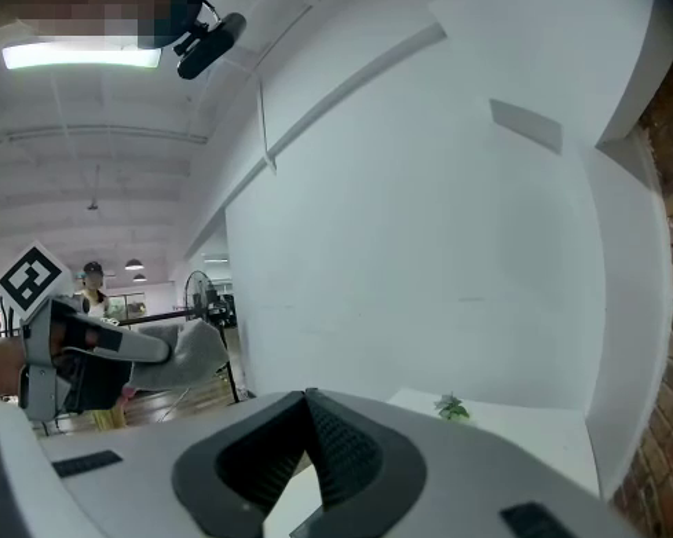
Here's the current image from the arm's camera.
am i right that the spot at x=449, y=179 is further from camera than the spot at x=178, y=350 yes
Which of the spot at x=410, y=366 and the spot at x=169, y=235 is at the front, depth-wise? spot at x=410, y=366
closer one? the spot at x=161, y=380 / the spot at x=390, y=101 spot at x=161, y=380
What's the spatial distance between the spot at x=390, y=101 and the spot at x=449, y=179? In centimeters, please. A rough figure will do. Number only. 47
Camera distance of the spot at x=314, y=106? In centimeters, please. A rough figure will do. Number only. 104
